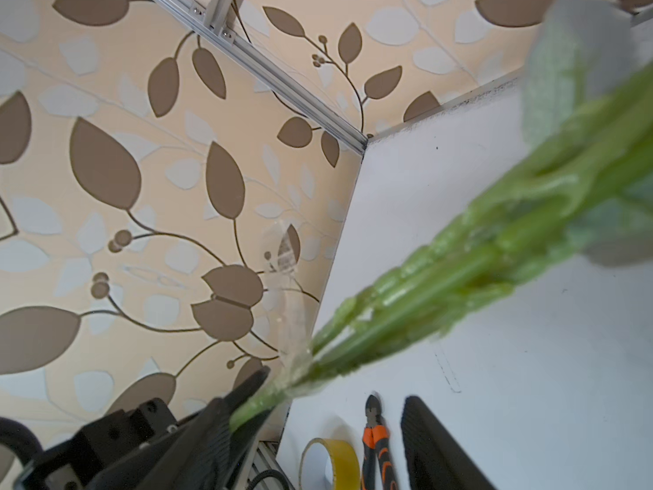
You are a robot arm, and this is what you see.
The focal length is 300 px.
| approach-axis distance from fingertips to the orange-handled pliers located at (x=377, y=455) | 18.6 cm |
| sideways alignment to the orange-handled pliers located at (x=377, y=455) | 8.9 cm right |
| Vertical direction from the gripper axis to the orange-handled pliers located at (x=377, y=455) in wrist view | down |
